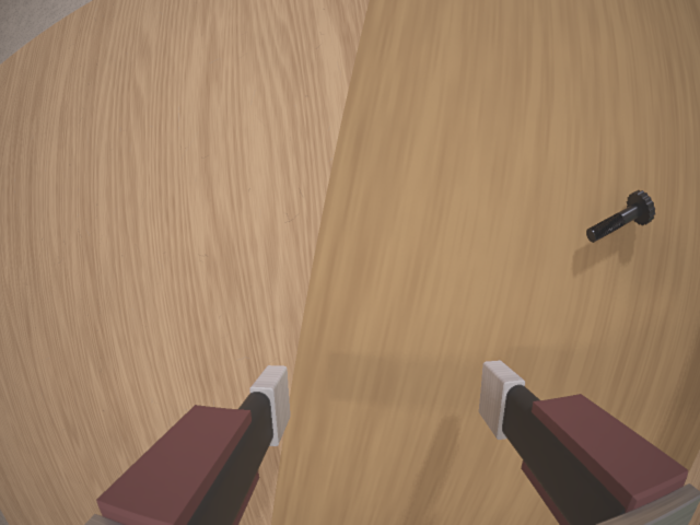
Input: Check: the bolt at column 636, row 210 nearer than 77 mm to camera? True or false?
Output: False
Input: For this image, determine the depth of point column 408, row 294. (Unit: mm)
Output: Around 168 mm
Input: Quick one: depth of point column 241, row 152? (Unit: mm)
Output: Around 171 mm
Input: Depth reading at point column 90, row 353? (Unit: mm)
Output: Around 183 mm
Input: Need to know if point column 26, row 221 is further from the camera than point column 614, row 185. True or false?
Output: True
